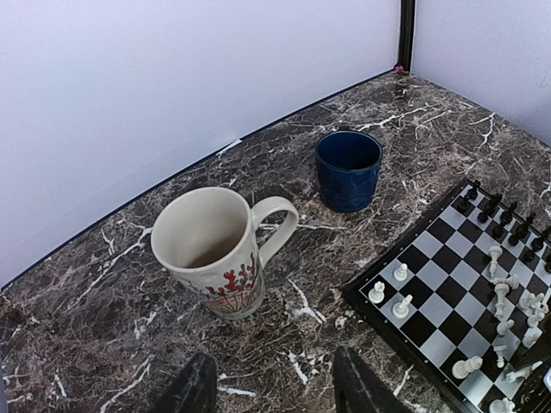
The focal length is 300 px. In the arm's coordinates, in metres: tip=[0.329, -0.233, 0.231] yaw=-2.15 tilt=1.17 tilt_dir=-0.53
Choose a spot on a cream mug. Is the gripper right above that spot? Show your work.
Cream mug: pixel (203, 238)
Going straight down, the gripper lands at: (300, 408)
Offset right in the image ≈ -0.090 m
Offset up in the image ≈ 0.166 m
Image right, in the arm's axes = (cos(yaw), sin(yaw)) = (cos(-2.15), sin(-2.15)) = (-0.547, -0.837)
Image up, in the arm's axes = (-sin(yaw), cos(yaw)) = (0.837, -0.547)
Move = offset right · image right + offset up · image up = -0.090 · (-0.547, -0.837) + 0.166 · (0.837, -0.547) = (0.188, -0.015) m
New position = tip + move = (0.329, -0.233) + (0.188, -0.015) = (0.517, -0.248) m
Distance to move = √(0.188² + (-0.015)²) = 0.189 m
Lined up (within 0.02 m)? 0.189 ≥ 0.02, so no
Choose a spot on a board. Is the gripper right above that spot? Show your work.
Board: pixel (450, 323)
Going straight down, the gripper lands at: (300, 408)
Offset right in the image ≈ 0.171 m
Offset up in the image ≈ 0.064 m
Image right, in the arm's axes = (cos(yaw), sin(yaw)) = (cos(-2.15), sin(-2.15)) = (-0.547, -0.837)
Image up, in the arm's axes = (-sin(yaw), cos(yaw)) = (0.837, -0.547)
Move = offset right · image right + offset up · image up = 0.171 · (-0.547, -0.837) + 0.064 · (0.837, -0.547) = (-0.040, -0.178) m
New position = tip + move = (0.329, -0.233) + (-0.040, -0.178) = (0.289, -0.411) m
Distance to move = √((-0.040)² + (-0.178)²) = 0.182 m
Lined up (within 0.02 m)? 0.182 ≥ 0.02, so no
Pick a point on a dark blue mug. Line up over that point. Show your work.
Dark blue mug: pixel (349, 155)
Going straight down, the gripper lands at: (300, 408)
Offset right in the image ≈ 0.096 m
Offset up in the image ≈ 0.316 m
Image right, in the arm's axes = (cos(yaw), sin(yaw)) = (cos(-2.15), sin(-2.15)) = (-0.547, -0.837)
Image up, in the arm's axes = (-sin(yaw), cos(yaw)) = (0.837, -0.547)
Move = offset right · image right + offset up · image up = 0.096 · (-0.547, -0.837) + 0.316 · (0.837, -0.547) = (0.212, -0.253) m
New position = tip + move = (0.329, -0.233) + (0.212, -0.253) = (0.541, -0.486) m
Distance to move = √(0.212² + (-0.253)²) = 0.330 m
Lined up to begin with (within 0.02 m)? 0.330 ≥ 0.02, so no
